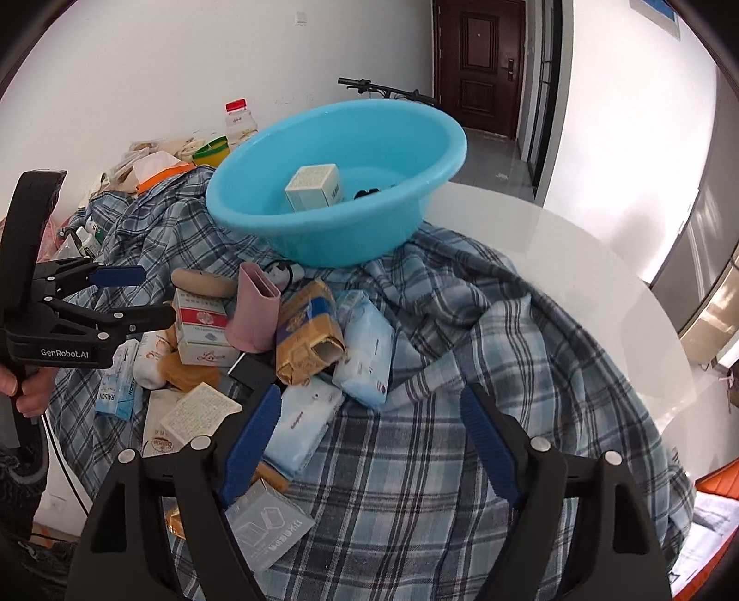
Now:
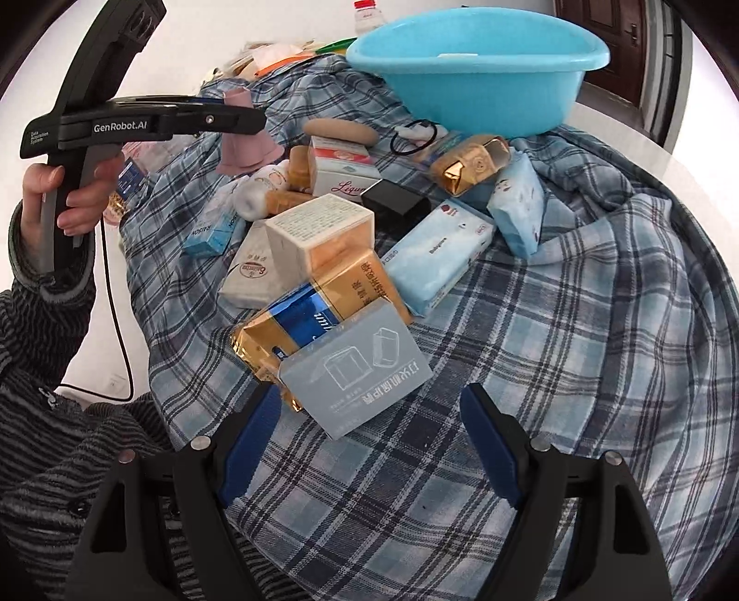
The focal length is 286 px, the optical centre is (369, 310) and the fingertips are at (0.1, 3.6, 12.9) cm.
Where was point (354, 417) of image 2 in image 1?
[268, 559]
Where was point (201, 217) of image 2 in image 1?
[104, 380]
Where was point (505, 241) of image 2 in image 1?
[355, 400]
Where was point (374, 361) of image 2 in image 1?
[267, 526]
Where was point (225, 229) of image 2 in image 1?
[126, 398]
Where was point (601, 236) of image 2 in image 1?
[445, 376]
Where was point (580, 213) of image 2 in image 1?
[432, 339]
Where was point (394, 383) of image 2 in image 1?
[287, 535]
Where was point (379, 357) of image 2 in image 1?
[270, 524]
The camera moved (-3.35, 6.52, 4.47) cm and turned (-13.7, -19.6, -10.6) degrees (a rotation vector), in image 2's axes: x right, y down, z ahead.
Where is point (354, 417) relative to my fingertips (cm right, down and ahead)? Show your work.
Same point in image 1: (268, 559)
Lens distortion: too large to triangulate
Estimated depth ≈ 13.3 cm
Right of the camera ≈ -0.7 cm
Down from the camera ≈ 5.2 cm
Offset = (right, down, depth) − fingertips = (-0.7, 5.2, 13.3) − (0.1, 3.6, 12.9) = (-0.8, 1.6, 0.4) cm
Between the fingers? maybe
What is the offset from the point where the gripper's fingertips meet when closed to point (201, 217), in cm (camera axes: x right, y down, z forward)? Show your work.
Same point in image 1: (104, 380)
Lens distortion: too large to triangulate
Estimated depth ≈ 24.9 cm
Right of the camera ≈ -17.5 cm
Down from the camera ≈ -9.6 cm
Offset = (right, down, depth) − fingertips = (-17.5, -9.6, 24.9) − (0.1, 3.6, 12.9) = (-17.6, -13.2, 12.0) cm
Between the fingers? no
